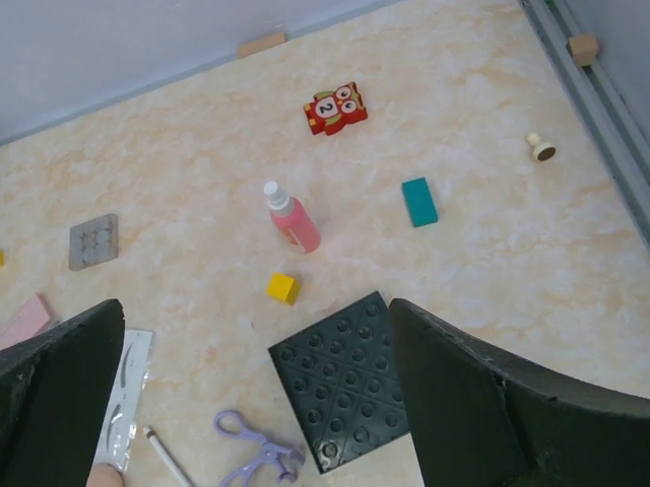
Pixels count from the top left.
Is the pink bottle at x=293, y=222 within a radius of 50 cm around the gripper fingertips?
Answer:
yes
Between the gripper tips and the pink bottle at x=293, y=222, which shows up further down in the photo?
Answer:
the gripper tips
